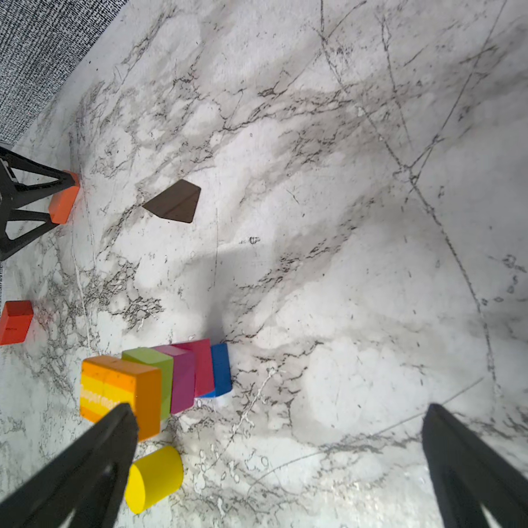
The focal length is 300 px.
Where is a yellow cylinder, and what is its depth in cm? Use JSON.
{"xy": [155, 478], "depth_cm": 20.7}
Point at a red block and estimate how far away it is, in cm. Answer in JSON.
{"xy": [16, 322], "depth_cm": 44.0}
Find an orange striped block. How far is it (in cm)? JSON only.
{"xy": [119, 388], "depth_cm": 13.8}
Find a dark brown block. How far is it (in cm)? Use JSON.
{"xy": [175, 201], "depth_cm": 22.3}
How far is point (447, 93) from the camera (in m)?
0.132
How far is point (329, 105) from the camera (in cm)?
16.8
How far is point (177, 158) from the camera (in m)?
0.252
